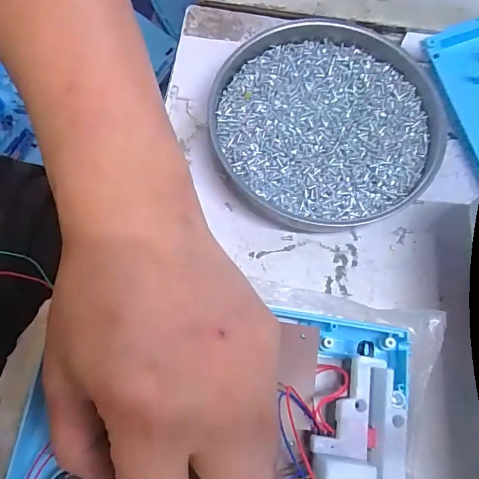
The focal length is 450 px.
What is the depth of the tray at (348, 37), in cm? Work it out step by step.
Endpoints: (207, 127), (448, 127)
Real size ~ 14.9 cm
Size in the image = 448 - 207 = 241 px
Distance from the camera = focal length * real size / size in the image = 450 * 14.9 / 241 = 27.8 cm
